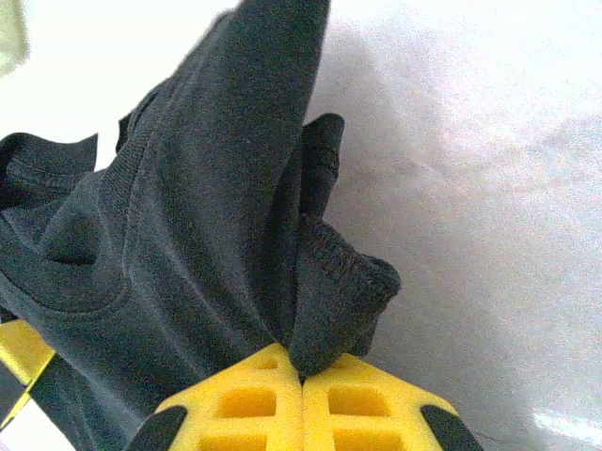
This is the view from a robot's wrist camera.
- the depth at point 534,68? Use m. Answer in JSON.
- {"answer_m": 0.119}
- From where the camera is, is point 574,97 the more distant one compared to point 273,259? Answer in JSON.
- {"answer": true}
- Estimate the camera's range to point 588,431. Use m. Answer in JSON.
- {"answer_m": 0.126}
